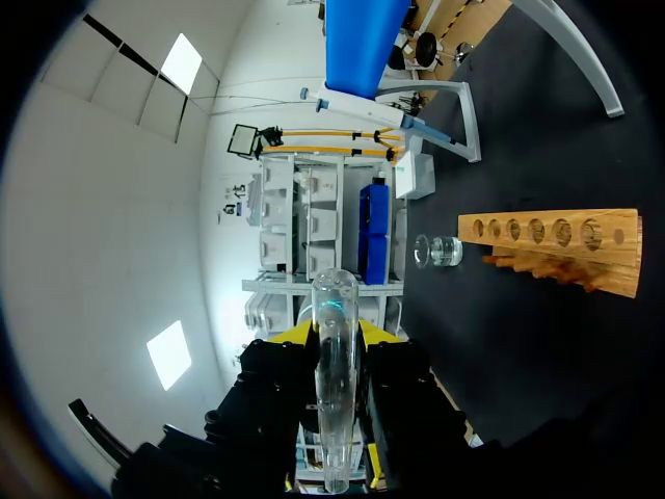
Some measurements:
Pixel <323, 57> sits 212.9 centimeters from the camera.
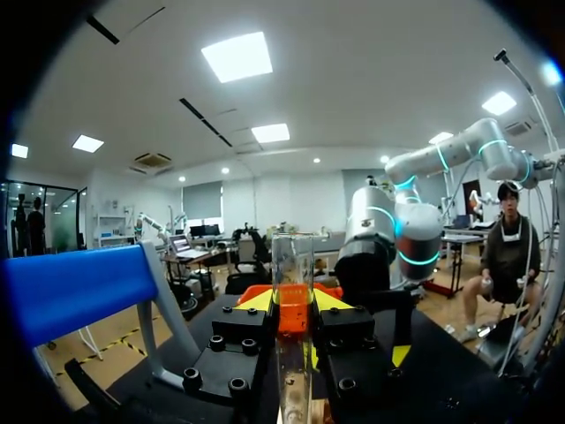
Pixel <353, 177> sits 527.1 centimeters from the camera.
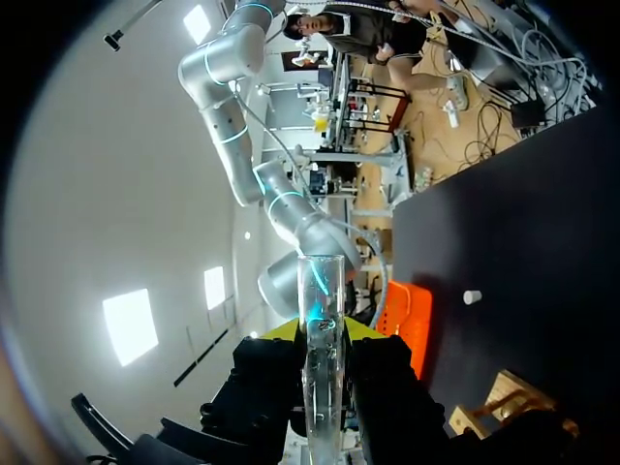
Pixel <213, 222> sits 298.9 centimeters from the camera.
